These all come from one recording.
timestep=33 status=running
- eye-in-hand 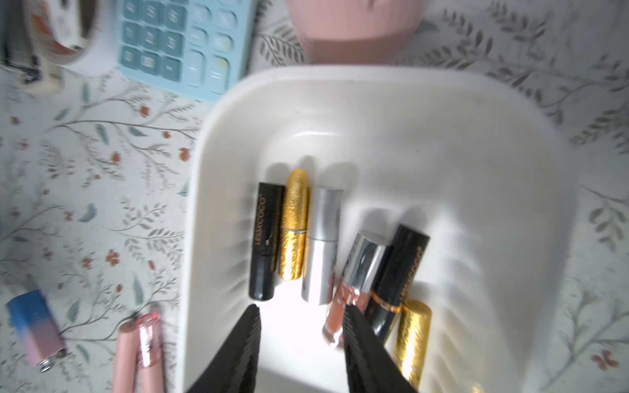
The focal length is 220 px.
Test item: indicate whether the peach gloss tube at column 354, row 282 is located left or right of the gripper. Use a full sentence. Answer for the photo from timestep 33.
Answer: The peach gloss tube at column 354, row 282 is positioned to the gripper's right.
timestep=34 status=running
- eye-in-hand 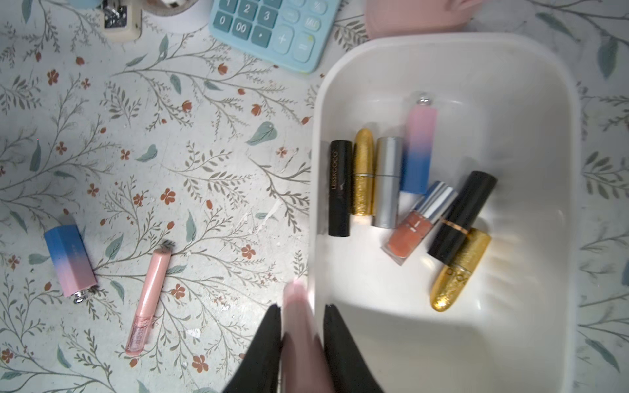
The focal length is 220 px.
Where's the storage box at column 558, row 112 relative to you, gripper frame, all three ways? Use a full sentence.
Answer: Relative to the gripper's fingertips, the storage box at column 558, row 112 is positioned 0.166 m right, 0.067 m up and 0.090 m forward.
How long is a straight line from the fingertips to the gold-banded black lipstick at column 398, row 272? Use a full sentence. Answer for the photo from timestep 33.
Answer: The gold-banded black lipstick at column 398, row 272 is located 0.069 m from the end effector's fingertips.
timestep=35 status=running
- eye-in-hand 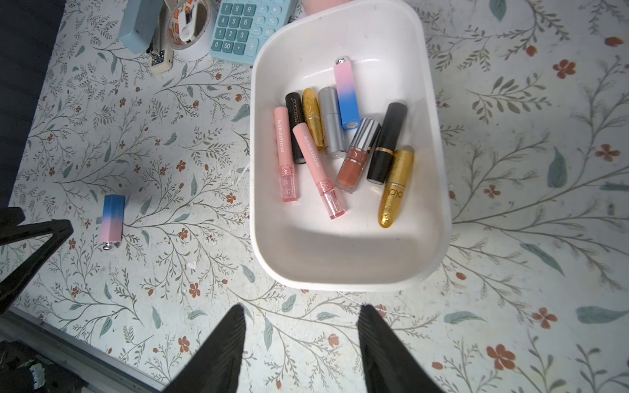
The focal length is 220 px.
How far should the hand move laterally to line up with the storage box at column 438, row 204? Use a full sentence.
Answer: Seen from the wrist camera, the storage box at column 438, row 204 is offset from the fingertips by 0.102 m right.
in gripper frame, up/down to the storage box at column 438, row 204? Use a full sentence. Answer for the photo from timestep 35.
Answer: In the gripper's frame, the storage box at column 438, row 204's up/down displacement from the approach line is 0.004 m up.
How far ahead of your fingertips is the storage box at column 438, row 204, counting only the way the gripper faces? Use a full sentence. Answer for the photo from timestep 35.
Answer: Ignoring sideways offset, the storage box at column 438, row 204 is ahead of the fingertips along the approach axis by 0.087 m.
